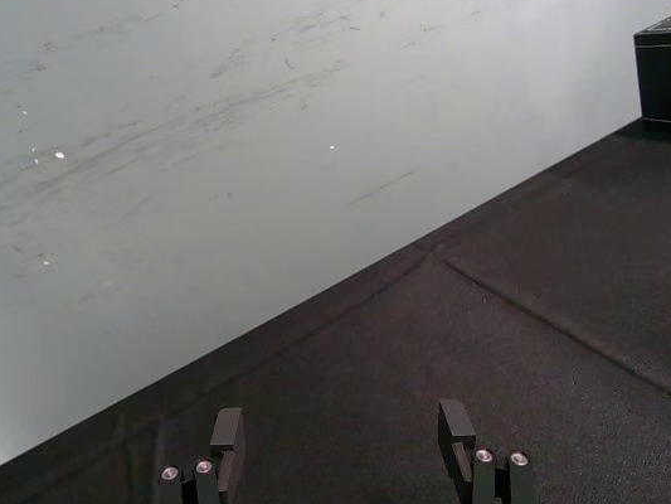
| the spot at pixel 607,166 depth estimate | 55cm. |
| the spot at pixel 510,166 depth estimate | 73cm. |
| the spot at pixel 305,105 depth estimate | 62cm. |
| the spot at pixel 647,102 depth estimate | 57cm. |
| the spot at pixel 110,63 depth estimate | 56cm. |
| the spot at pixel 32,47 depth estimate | 55cm. |
